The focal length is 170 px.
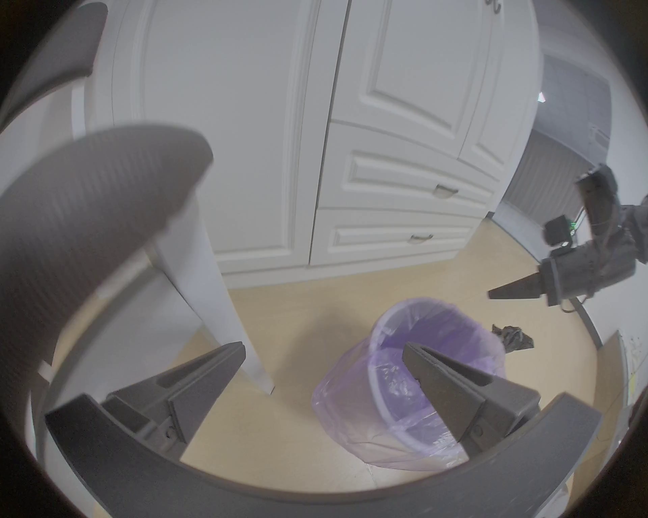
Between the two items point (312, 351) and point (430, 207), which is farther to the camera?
point (430, 207)

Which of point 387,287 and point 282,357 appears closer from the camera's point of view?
point 282,357

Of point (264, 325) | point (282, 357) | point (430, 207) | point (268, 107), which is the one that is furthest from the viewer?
point (430, 207)

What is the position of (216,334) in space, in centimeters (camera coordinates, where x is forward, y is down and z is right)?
(10.1, 5.0, -7.2)

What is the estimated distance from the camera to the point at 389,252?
0.577 metres

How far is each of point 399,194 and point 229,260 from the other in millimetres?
469

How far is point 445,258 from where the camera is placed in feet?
2.510

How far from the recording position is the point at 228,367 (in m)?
0.073

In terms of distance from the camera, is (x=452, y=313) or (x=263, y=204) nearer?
(x=452, y=313)

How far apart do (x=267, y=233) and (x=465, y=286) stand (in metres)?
0.840

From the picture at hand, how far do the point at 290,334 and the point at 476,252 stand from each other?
3.961ft

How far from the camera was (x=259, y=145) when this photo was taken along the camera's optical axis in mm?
264

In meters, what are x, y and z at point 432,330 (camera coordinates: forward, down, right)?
(0.278, 0.131, 0.201)

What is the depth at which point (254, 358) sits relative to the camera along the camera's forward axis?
180mm

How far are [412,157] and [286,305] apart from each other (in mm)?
515

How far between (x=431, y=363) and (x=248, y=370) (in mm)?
190

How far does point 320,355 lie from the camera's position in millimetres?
401

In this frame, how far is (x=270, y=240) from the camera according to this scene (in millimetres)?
412

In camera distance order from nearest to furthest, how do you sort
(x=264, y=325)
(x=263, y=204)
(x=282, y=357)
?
(x=263, y=204), (x=282, y=357), (x=264, y=325)

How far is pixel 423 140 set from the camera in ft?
1.072

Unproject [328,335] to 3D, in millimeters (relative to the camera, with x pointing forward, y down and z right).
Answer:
(445, 202, 13)

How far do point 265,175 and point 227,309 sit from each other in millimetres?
282

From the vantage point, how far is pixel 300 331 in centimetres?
44.3
